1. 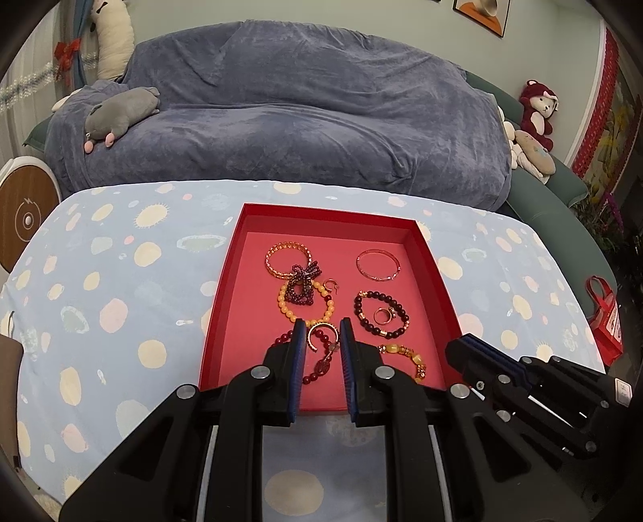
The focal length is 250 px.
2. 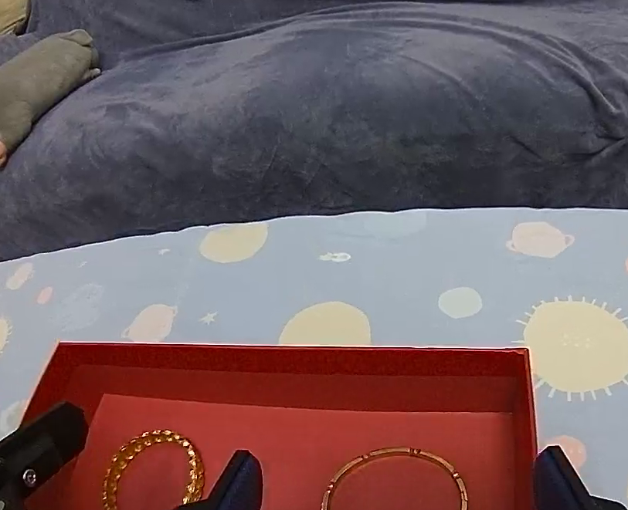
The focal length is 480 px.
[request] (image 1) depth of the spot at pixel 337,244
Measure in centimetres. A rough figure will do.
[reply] 35
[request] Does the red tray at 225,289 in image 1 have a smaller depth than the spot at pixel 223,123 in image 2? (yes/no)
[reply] yes
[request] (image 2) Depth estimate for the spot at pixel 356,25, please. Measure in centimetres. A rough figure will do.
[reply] 82
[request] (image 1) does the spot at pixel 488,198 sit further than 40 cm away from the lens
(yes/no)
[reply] yes
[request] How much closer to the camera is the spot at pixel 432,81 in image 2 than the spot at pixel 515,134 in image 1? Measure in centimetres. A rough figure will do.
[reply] 56
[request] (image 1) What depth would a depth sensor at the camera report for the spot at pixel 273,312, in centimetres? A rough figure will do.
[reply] 26
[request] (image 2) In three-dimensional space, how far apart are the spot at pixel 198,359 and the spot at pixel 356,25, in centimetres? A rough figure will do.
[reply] 78
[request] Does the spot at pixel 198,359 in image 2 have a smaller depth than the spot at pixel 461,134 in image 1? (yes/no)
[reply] yes
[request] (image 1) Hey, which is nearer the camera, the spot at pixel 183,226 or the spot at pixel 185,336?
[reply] spot at pixel 185,336
